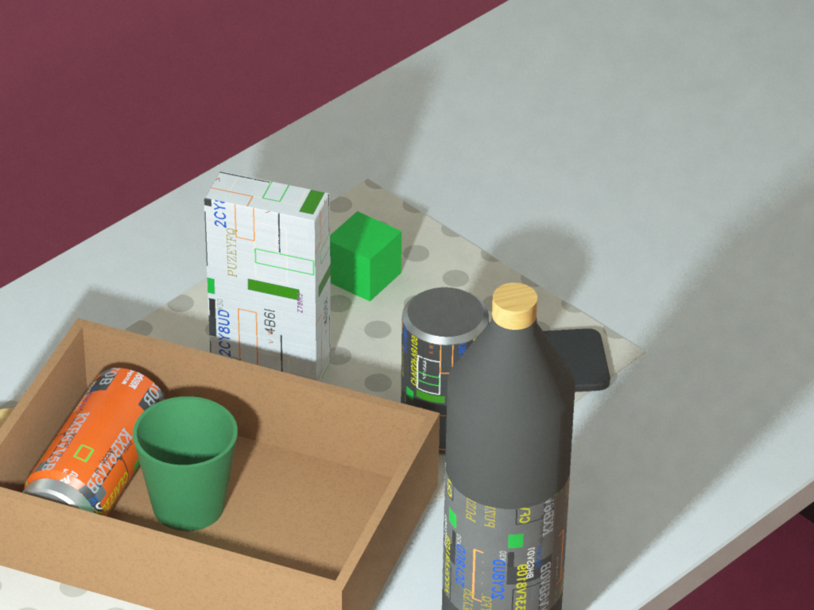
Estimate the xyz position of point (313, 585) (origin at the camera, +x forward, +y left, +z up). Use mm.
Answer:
(2266, 66, -200)

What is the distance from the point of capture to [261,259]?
245.8 cm

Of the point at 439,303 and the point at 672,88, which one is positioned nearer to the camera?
the point at 439,303

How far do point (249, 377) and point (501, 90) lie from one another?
1.670 ft

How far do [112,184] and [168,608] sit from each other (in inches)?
69.48

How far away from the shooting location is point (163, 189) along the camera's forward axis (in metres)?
4.046

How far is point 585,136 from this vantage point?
2787mm

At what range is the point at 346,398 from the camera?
2.416 m

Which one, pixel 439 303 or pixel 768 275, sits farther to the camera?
pixel 768 275

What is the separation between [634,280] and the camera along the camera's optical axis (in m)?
2.639

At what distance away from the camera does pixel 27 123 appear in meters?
4.147

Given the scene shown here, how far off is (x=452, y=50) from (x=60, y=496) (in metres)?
0.715

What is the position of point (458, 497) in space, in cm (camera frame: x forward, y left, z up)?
(222.8, -3.6, -13.5)

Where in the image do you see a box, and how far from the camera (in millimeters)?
(269, 274), 2466 millimeters

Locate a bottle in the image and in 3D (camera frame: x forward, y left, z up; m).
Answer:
(507, 464), at (2.184, -0.069, -0.109)

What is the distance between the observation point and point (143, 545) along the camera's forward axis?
2306 mm

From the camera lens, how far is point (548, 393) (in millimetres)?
2164

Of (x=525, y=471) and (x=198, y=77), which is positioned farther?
(x=198, y=77)

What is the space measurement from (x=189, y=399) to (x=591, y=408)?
1.087 feet
